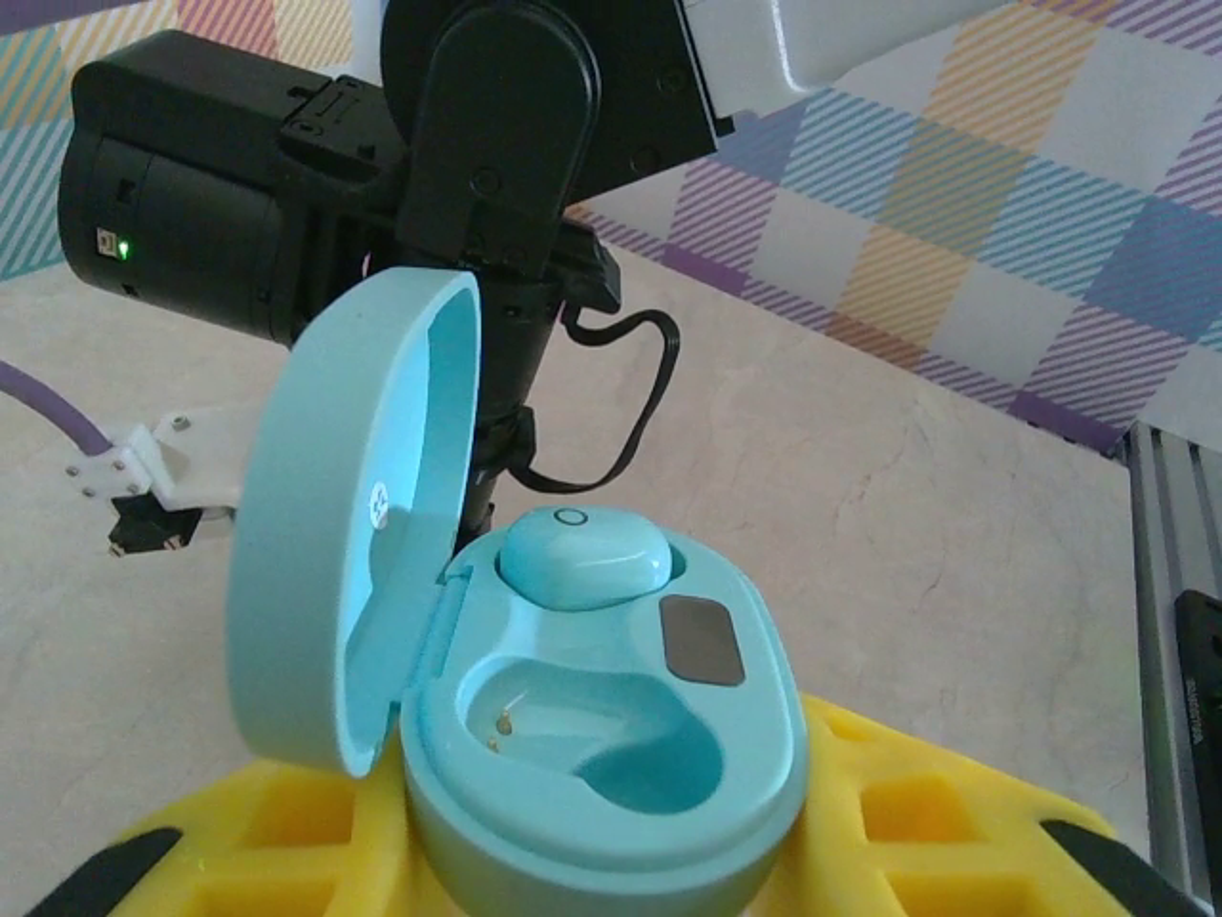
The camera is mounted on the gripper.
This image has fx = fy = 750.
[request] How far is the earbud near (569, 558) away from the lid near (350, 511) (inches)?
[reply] 1.4
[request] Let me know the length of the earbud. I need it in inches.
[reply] 0.8
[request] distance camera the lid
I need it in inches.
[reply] 2.1
